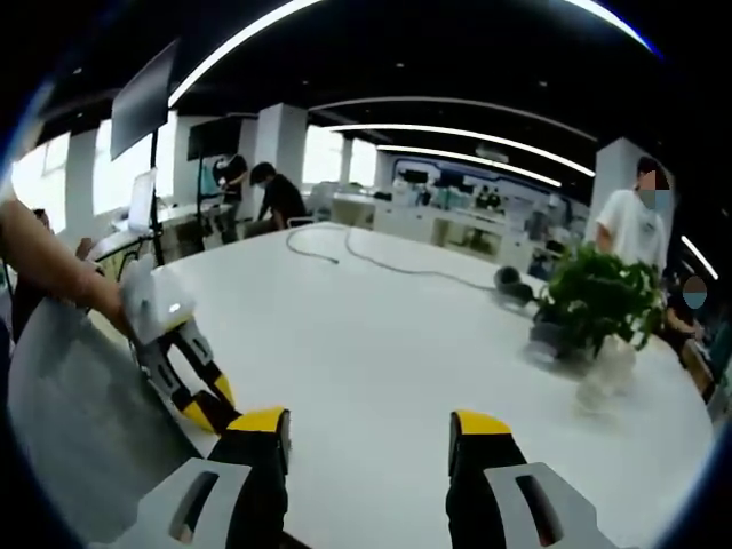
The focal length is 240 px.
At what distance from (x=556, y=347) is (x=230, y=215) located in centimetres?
272.6

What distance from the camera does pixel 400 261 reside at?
0.860 meters

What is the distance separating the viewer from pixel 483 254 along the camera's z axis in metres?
4.167

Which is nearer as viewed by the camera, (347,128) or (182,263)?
(182,263)

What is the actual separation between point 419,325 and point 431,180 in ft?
17.872

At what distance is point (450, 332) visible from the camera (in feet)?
1.582

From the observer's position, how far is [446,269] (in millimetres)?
849

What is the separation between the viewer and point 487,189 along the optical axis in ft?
15.288

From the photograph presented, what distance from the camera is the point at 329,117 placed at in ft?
12.974

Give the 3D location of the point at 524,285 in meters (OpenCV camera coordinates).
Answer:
(0.445, -0.032, 0.578)

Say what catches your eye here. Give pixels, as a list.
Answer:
- cable (370, 260)

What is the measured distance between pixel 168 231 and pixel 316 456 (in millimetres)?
2479

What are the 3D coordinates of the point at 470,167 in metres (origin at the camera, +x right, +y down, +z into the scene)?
(2.375, -2.954, 4.587)

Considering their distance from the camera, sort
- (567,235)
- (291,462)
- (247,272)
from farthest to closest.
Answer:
(567,235)
(247,272)
(291,462)

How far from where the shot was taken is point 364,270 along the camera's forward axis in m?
0.739

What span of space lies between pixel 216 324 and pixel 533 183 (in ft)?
20.597

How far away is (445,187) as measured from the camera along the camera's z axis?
194.33 inches

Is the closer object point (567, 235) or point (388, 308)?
point (388, 308)
